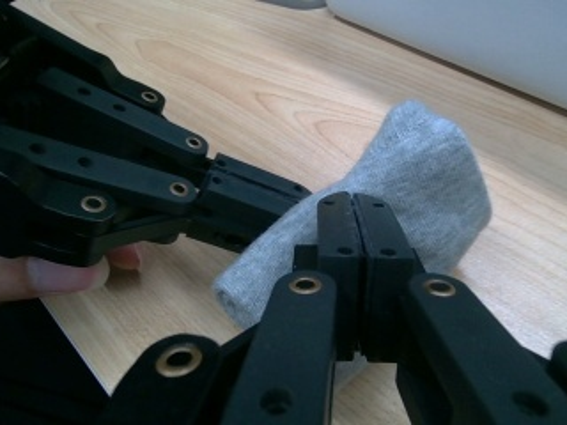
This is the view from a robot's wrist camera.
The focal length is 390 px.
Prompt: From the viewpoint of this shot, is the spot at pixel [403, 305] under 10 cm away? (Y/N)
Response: Y

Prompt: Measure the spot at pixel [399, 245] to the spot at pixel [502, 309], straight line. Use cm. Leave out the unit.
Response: 7.2

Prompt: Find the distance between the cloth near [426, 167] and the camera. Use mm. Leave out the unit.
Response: 85

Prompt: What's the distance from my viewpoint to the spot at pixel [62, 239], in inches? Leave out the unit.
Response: 3.9

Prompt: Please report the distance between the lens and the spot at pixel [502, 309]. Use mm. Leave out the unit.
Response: 118

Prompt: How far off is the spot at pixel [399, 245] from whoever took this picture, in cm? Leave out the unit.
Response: 7.1

